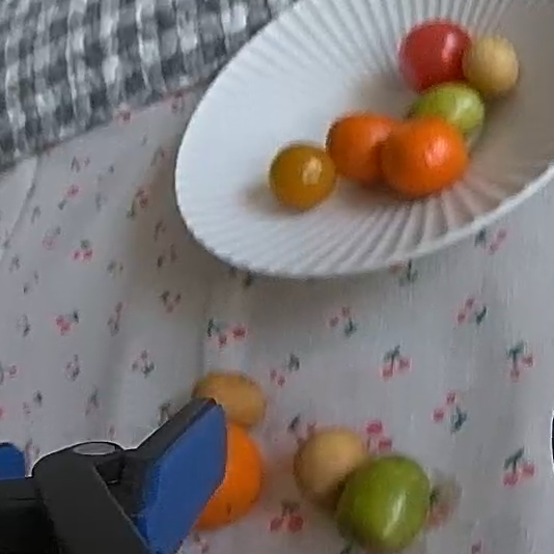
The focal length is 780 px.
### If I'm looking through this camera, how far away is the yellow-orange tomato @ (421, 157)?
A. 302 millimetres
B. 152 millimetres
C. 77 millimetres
A

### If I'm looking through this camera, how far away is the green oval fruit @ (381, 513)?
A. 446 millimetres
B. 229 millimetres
B

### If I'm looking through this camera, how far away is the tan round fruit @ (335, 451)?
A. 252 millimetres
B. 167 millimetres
A

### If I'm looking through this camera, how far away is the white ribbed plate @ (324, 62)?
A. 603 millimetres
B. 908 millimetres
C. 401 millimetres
C

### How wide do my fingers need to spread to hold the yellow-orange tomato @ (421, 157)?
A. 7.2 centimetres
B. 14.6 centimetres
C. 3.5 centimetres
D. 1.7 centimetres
C

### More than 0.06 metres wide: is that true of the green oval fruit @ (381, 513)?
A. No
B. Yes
A

